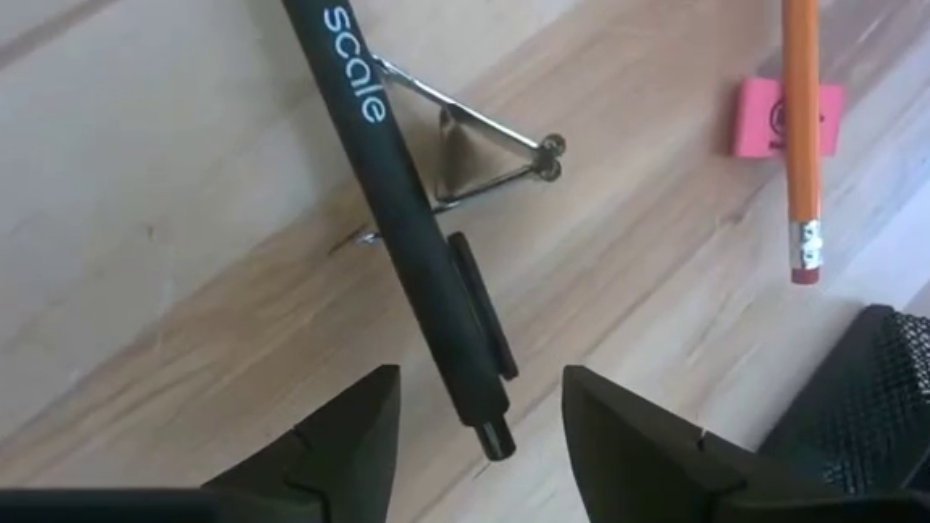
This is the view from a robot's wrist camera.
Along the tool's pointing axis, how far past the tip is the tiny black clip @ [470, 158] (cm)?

1.9 cm

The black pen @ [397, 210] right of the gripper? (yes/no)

no

